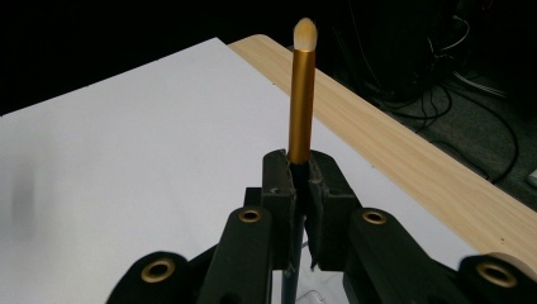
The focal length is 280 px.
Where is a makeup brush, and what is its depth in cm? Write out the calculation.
Pixel: (304, 37)
Opposite edges: (298, 164), (306, 18)
Size in the image = √((306 - 298)² + (164 - 18)²) = 146 px
True size ≈ 4.6 cm
Depth = focal length · true size / size in the image = 280 · 4.6 / 146 = 8.8 cm
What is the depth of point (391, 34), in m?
1.167
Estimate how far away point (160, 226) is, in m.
0.280
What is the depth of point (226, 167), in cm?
32.2
